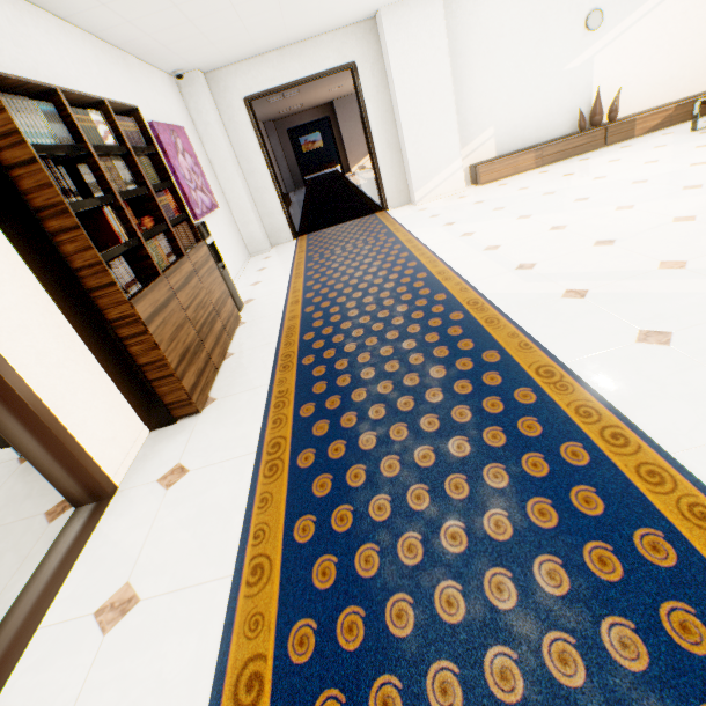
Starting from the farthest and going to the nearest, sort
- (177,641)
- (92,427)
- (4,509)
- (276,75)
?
1. (276,75)
2. (4,509)
3. (92,427)
4. (177,641)

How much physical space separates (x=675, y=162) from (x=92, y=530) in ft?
24.2

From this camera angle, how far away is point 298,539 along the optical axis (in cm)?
167

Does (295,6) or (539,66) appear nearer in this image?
(295,6)

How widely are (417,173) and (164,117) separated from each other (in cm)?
419

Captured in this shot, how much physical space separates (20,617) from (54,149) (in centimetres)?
243

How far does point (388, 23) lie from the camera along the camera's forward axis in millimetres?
5800

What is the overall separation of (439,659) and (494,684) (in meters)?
0.17

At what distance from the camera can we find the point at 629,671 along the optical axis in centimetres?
103

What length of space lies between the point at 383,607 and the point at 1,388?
6.81ft

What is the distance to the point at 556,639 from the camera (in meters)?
1.13

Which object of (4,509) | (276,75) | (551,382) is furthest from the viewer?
(276,75)

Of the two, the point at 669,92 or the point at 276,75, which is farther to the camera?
the point at 669,92

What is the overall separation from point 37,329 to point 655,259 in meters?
4.31

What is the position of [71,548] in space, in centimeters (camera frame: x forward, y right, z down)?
(203, -152, 105)

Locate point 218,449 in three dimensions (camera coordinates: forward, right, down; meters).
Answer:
(2.41, -0.87, 0.62)

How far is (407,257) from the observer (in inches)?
181

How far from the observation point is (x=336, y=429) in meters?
2.23

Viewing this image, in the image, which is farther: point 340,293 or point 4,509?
point 340,293

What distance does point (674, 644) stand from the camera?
1048 mm

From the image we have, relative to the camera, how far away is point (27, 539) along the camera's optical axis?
7.20 feet

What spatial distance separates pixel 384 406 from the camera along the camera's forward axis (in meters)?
2.29

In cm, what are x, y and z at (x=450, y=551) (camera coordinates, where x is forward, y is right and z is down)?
(144, 38, 77)
